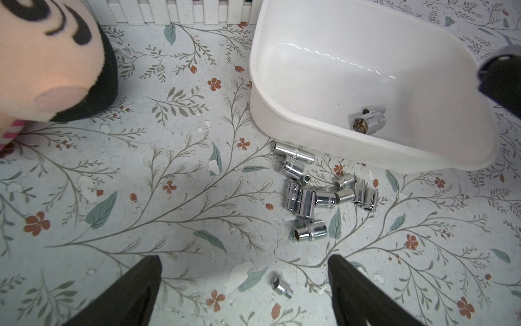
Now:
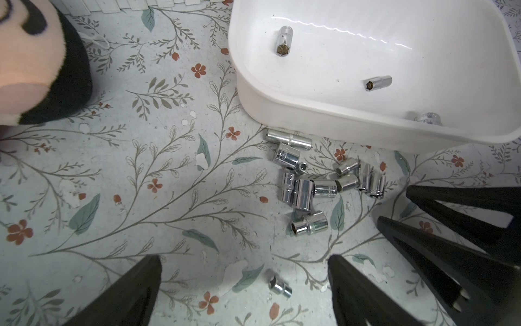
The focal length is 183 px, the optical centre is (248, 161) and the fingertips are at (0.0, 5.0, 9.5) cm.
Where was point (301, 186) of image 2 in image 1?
[304, 196]
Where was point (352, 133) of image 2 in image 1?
[350, 151]
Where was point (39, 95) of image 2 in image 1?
[78, 97]
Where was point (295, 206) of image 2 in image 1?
[298, 214]
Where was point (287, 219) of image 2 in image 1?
[290, 225]
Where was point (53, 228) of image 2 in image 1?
[70, 222]
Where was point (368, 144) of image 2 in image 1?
[363, 162]
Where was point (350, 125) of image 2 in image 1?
[349, 145]
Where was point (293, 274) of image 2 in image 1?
[294, 277]
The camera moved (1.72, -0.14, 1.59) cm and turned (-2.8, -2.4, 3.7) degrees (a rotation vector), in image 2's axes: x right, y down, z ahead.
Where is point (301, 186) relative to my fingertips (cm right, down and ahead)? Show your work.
Match in image 1: (304, 196)
Lens distortion: small
With the camera's turn undone = (304, 196) rotated by (2.8, 2.4, -3.7) degrees = (314, 183)
Parallax in x = 314 - 301 = 13 px
Pixels from centre = 314 - 248 = 66 px
Depth = (focal length * move right - pixels from centre * move ahead) / parallax = (183 * 1.72 - 66 * 1.59) / 13 = (314.76 - 104.94) / 13 = 209.82 / 13 = 16.1 cm
Right of the camera = (x - centre x) * depth / focal length = (301 - 248) * 16.1 / 183 = 4.7 cm
Down from the camera = (y - centre y) * depth / focal length = (186 - 161) * 16.1 / 183 = 2.2 cm
Offset = (right, down, depth) - fingertips = (4.7, 2.2, 16.1) - (0.0, 5.0, 9.5) = (4.7, -2.8, 6.6) cm
If I closed now, would that point be between the fingertips? no
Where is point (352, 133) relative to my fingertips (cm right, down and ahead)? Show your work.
Match in image 1: (350, 151)
Lens distortion: small
With the camera's turn undone = (350, 151) rotated by (2.8, 2.4, -3.7) degrees = (360, 135)
Parallax in x = 360 - 352 = 8 px, too small to triangulate
Estimated depth ~ 16.3 cm
Right of the camera ~ 9.3 cm
Down from the camera ~ -2.3 cm
Offset = (right, down, depth) - fingertips = (9.3, -2.3, 16.3) - (0.0, 5.0, 9.5) = (9.3, -7.3, 6.8) cm
If I closed now, would that point be between the fingertips? no
